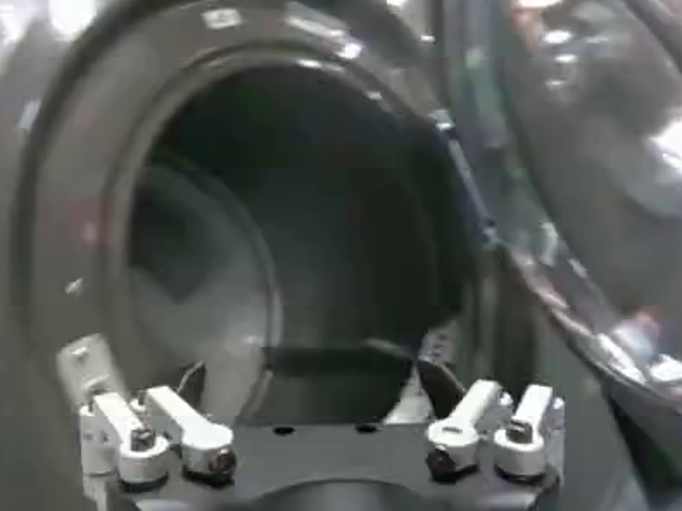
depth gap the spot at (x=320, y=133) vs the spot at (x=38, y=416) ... 0.231 metres
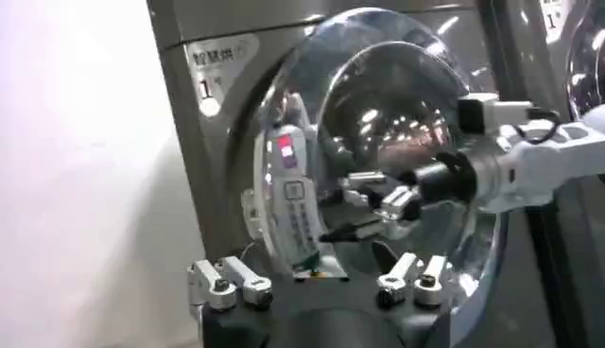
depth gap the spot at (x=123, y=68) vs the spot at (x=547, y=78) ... 0.473 metres
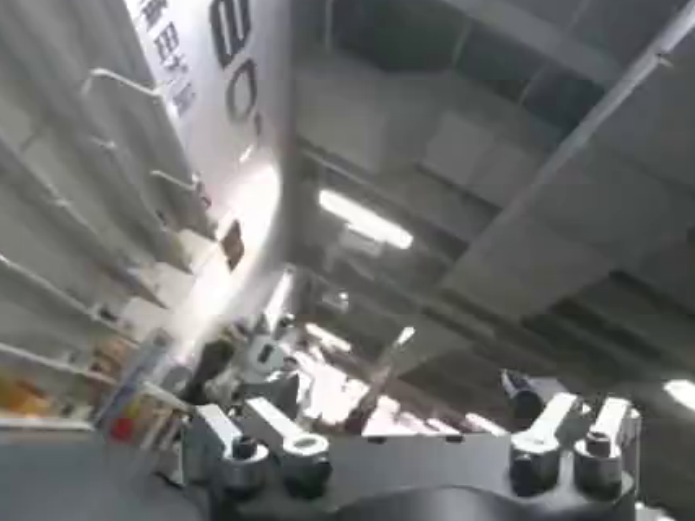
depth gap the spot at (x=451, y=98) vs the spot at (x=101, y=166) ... 2.088 metres
